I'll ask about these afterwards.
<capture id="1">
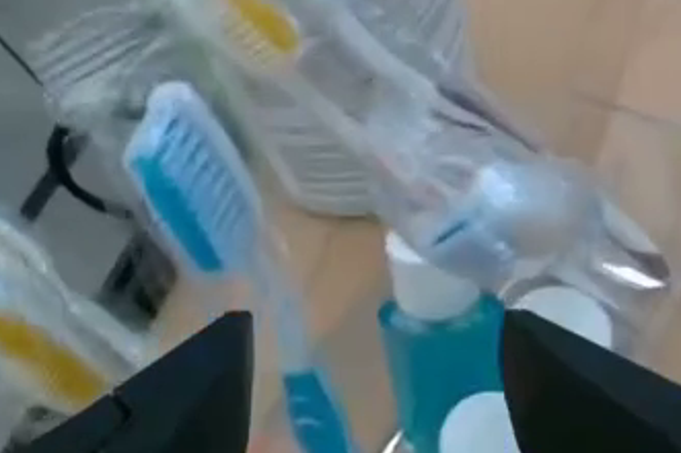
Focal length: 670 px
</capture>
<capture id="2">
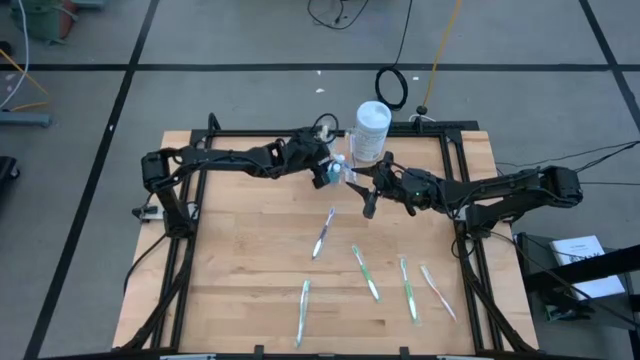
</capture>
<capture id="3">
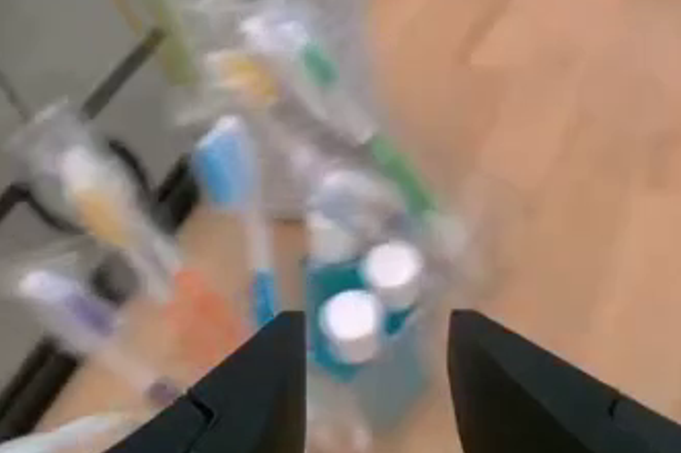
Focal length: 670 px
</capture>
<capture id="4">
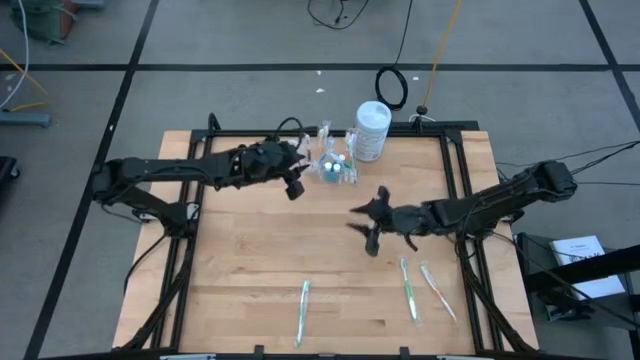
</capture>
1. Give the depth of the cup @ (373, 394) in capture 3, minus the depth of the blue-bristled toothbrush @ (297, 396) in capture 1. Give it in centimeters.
15.9 cm
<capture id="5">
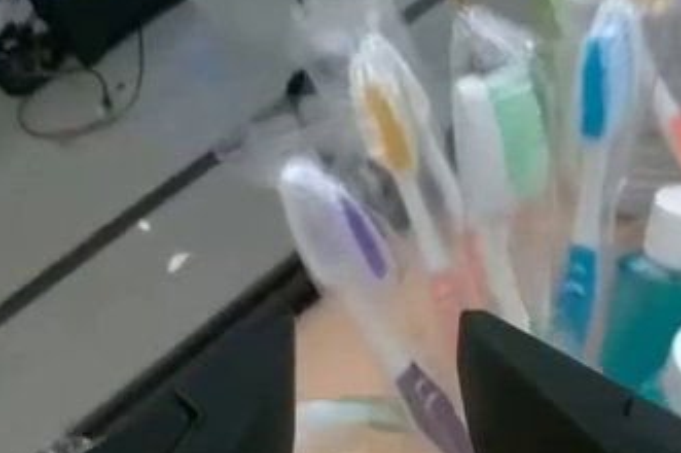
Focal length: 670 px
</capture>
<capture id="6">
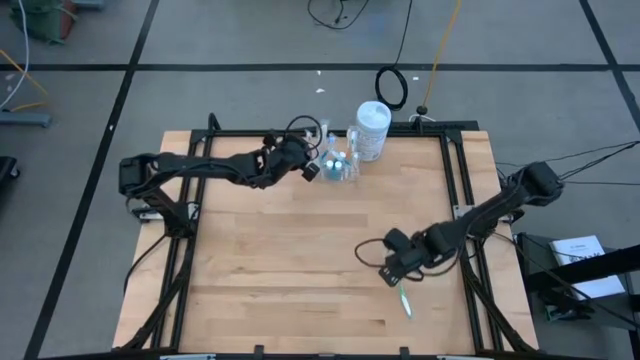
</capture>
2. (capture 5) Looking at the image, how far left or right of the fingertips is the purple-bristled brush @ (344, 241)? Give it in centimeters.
0.4 cm left
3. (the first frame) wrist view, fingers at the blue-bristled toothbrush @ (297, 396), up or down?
down
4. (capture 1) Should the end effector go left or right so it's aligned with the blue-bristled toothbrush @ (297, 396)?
left
